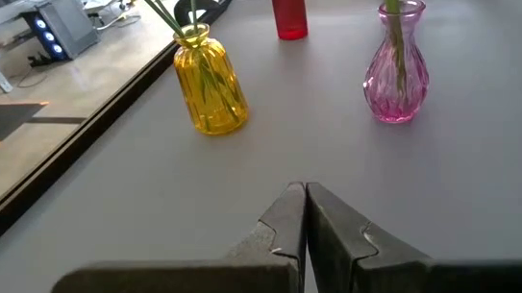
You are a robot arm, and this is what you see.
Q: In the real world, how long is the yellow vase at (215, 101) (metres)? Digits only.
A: 0.116
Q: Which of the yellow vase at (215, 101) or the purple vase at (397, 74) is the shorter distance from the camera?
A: purple vase
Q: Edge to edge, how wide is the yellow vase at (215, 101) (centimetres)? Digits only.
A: 5.7
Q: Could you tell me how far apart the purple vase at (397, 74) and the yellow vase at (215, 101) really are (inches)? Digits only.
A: 7.1
